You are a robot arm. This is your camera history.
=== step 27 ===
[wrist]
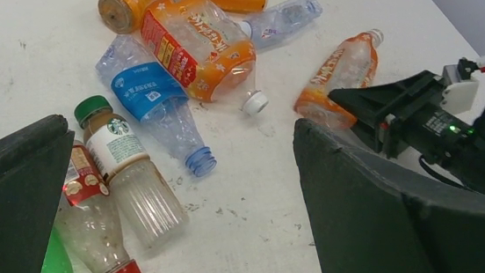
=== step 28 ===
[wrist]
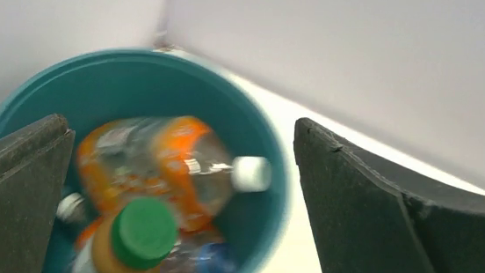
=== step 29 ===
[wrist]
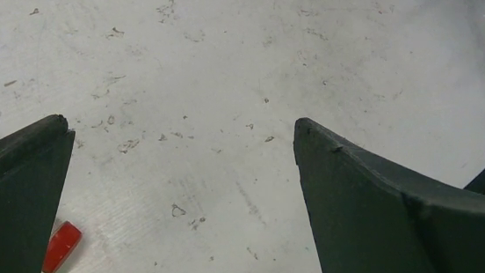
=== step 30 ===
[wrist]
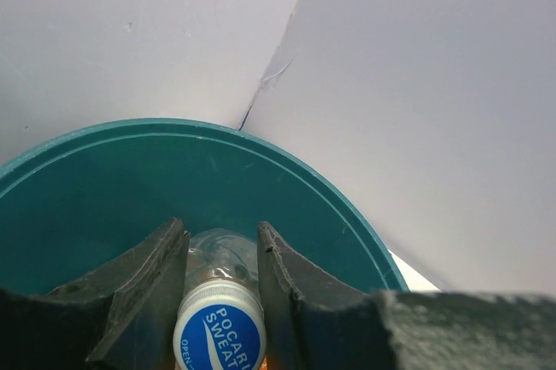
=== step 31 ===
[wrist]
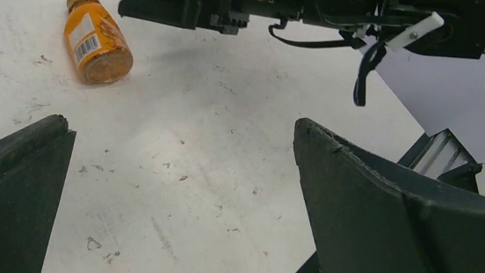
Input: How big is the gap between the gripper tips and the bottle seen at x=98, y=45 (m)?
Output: Approximately 0.28 m.
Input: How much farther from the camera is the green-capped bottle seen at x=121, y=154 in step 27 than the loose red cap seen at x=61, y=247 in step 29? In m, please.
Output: 0.08 m.
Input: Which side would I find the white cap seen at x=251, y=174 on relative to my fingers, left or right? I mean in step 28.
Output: Right.
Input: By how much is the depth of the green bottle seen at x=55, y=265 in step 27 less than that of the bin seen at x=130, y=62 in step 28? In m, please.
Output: 0.07 m.
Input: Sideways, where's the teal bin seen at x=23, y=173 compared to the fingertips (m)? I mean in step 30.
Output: Left: 0.10 m.
